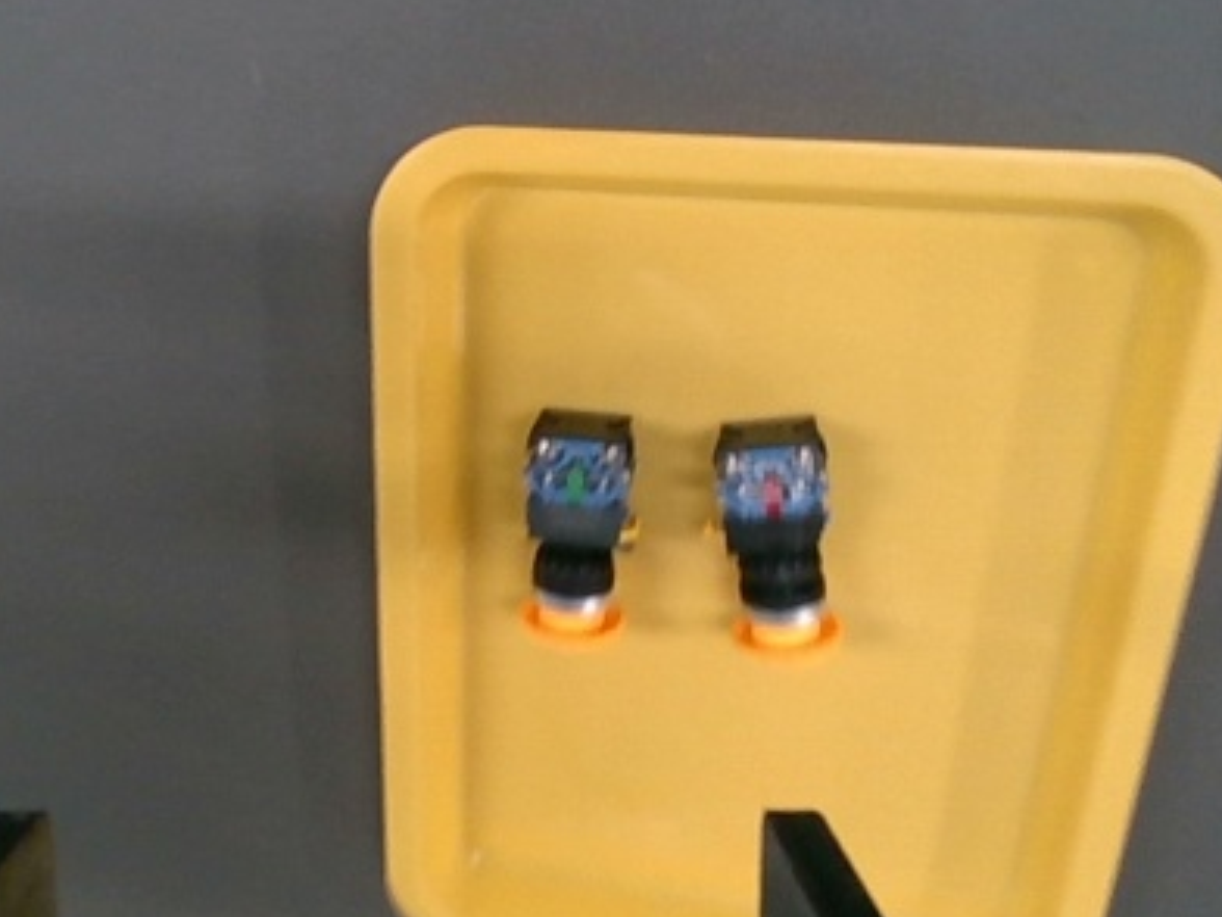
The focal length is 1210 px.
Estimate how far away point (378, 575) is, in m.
0.475
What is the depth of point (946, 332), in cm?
39.2
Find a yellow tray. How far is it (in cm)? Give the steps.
Location: (1011, 329)
Opposite edges: (379, 554), (1185, 590)
Span in the image = √((1185 - 379)² + (590 - 554)²) = 807 px
Real span ≈ 26.5 cm
Distance = focal length × real span / span in the image = 1210 × 26.5 / 807 = 39.7 cm
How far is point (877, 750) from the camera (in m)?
0.452
